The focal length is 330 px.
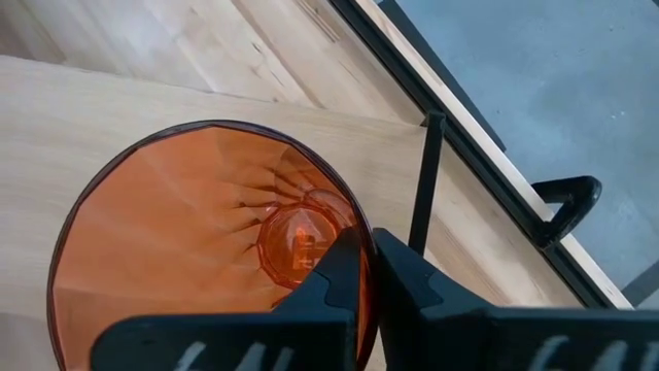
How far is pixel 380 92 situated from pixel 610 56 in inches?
55.05

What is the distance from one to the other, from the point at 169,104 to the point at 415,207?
203 millimetres

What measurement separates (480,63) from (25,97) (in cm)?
137.8

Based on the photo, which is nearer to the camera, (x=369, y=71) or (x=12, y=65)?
(x=12, y=65)

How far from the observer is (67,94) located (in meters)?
0.27

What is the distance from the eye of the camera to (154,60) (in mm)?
425

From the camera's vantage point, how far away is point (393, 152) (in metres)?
0.25

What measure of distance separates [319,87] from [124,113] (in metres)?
0.22

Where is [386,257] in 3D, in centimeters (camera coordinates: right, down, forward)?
(1.2, 1.8, 8.3)

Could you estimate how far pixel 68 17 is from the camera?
0.43m

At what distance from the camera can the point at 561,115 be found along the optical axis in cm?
127.2

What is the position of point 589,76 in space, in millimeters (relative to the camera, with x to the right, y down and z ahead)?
(982, -424, 1286)

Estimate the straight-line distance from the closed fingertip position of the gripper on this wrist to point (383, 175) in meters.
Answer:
0.14

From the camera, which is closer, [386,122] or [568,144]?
[386,122]

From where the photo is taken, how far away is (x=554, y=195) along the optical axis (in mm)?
389

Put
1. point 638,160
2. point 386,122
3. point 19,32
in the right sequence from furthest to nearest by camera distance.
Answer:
point 638,160
point 19,32
point 386,122

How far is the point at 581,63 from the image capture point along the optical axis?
129.2cm

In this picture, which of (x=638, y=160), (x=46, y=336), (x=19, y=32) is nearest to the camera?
(x=46, y=336)

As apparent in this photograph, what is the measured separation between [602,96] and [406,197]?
4.798 feet

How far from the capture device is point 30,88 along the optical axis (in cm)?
26.6

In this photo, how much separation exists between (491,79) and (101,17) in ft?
4.16

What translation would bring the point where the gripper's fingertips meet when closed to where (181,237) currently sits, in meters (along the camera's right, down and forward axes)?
(-0.070, 0.001, 0.018)

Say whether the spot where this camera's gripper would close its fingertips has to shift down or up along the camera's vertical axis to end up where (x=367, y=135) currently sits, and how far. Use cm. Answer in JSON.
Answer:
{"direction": "up", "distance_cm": 5.6}

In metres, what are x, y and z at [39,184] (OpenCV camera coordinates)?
(-0.232, -0.001, 0.259)

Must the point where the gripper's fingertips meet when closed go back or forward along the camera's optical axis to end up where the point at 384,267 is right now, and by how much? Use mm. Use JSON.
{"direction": "back", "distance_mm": 28}

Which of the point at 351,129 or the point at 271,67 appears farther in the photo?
the point at 271,67

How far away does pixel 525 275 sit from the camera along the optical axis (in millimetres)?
385
